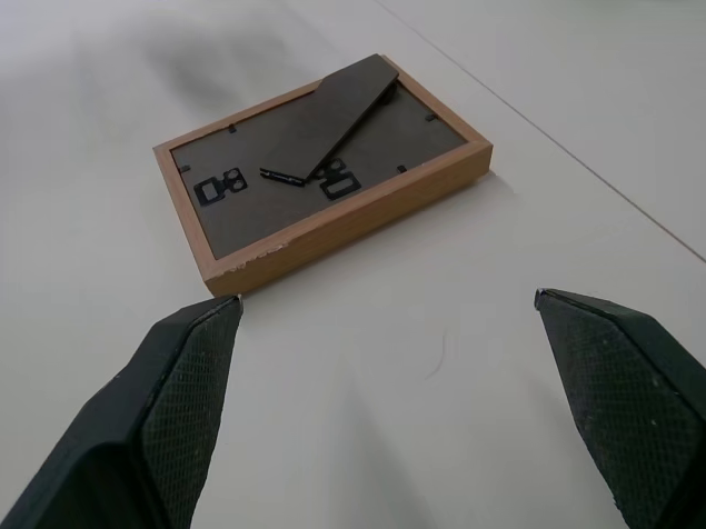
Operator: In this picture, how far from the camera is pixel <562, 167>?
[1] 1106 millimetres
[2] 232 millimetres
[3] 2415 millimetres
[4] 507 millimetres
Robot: 2
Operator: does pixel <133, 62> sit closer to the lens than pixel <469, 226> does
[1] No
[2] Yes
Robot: 1
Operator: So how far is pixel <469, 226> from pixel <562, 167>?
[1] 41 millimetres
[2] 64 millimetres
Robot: 2
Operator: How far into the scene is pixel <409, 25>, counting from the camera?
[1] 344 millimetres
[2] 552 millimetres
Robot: 1
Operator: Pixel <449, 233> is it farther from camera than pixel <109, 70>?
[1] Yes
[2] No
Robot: 2
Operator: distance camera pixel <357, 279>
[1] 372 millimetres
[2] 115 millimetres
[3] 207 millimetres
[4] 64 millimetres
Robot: 3
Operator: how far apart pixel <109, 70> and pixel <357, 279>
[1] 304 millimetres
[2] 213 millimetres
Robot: 1
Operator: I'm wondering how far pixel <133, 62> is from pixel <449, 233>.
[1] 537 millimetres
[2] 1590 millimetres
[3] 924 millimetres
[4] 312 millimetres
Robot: 4
